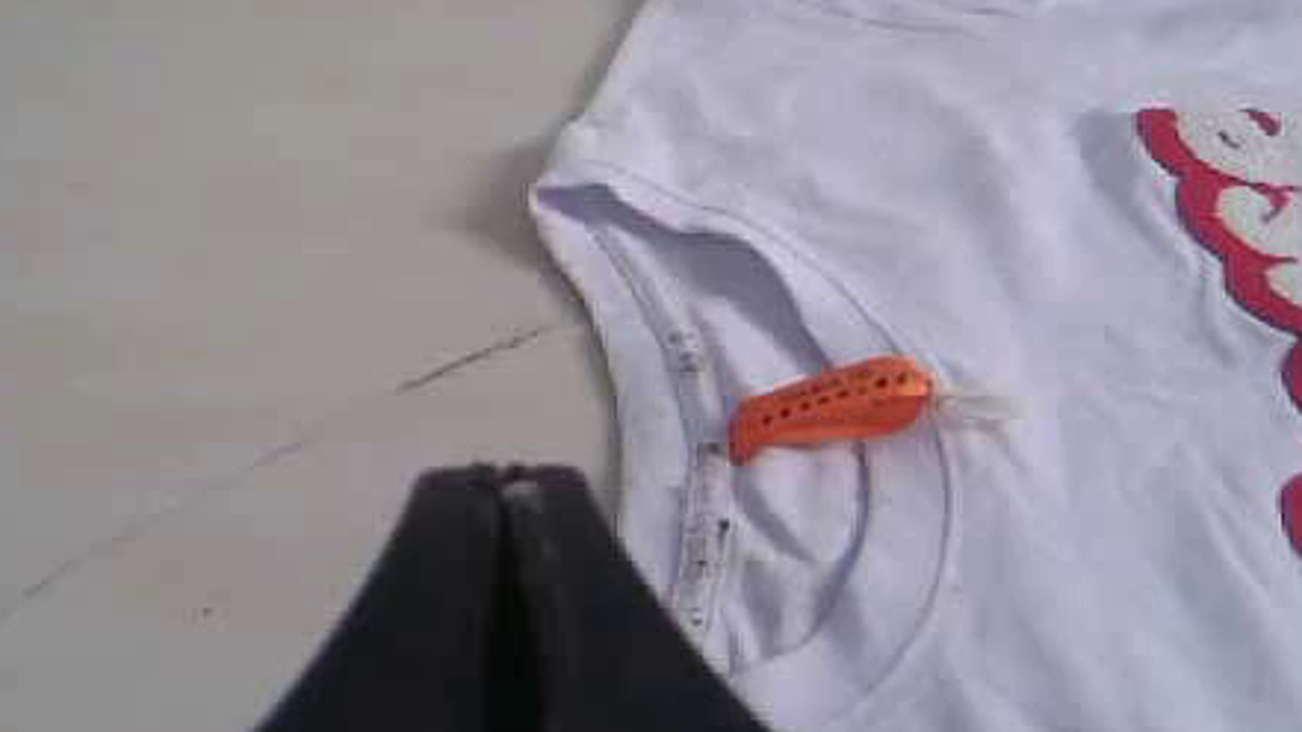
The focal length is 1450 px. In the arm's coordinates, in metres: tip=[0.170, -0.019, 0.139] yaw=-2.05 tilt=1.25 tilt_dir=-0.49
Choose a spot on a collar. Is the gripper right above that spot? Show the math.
Collar: at (692, 402)
Where the gripper would land: below the image
Error right in the image ~ 0.058 m
Error up in the image ~ 0.186 m
Image right, in the arm's axes = (cos(yaw), sin(yaw)) = (cos(-2.05), sin(-2.05)) = (-0.461, -0.887)
Image up, in the arm's axes = (-sin(yaw), cos(yaw)) = (0.887, -0.461)
Move = error right * image right + error up * image up = 0.058 * (-0.461, -0.887) + 0.186 * (0.887, -0.461) = (0.138, -0.137) m
New position = tip + move = (0.170, -0.019) + (0.138, -0.137) = (0.308, -0.156) m
Length of the move = sqrt(0.138**2 + (-0.137)**2) = 0.194 m
Lined up (within 0.02 m)? 0.194 >= 0.02, so no
